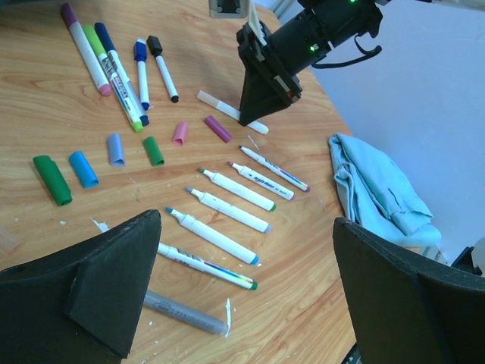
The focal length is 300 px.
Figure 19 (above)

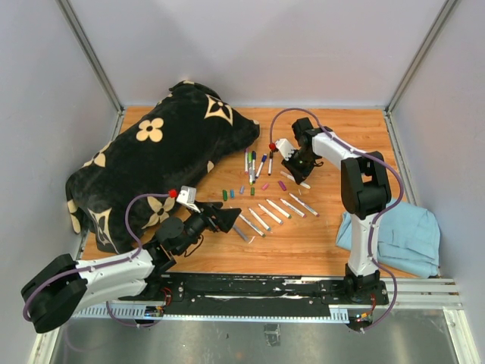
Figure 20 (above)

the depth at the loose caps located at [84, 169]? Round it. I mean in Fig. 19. Approximately 25 centimeters.
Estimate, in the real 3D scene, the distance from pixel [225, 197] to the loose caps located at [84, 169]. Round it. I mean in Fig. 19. Around 15 centimeters.
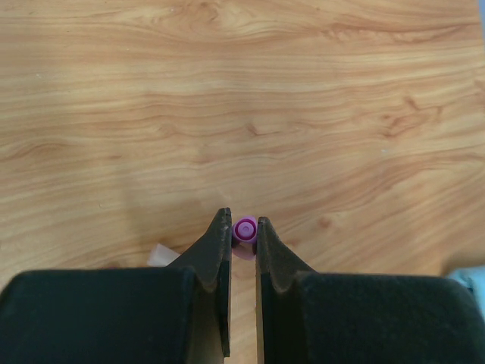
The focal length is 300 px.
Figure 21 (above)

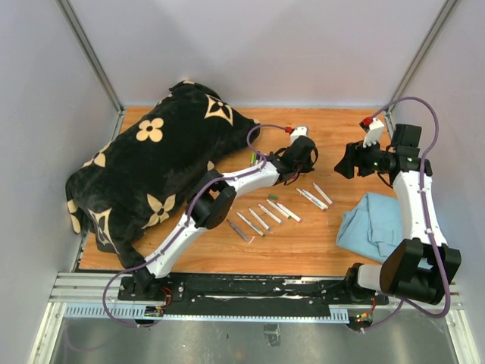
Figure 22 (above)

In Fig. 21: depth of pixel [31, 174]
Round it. It's about 14 centimeters away.
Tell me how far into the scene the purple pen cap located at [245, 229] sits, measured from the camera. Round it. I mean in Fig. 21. Depth: 13 centimeters.
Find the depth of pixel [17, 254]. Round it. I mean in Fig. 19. Roughly 20 centimeters.
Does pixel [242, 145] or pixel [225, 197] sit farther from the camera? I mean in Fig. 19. Pixel [242, 145].
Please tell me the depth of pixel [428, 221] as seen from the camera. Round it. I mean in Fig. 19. I'd say 62 centimeters.
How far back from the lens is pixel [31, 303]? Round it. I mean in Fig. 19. Around 6 centimeters.
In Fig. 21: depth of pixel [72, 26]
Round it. Estimated at 15 centimeters.
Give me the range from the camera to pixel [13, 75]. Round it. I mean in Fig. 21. About 14 centimeters from the camera.
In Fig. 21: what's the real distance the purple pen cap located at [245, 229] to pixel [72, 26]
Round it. My estimate is 13 centimeters.
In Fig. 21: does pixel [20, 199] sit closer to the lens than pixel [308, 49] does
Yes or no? yes
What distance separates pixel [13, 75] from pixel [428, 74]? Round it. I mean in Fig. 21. About 31 centimeters apart.
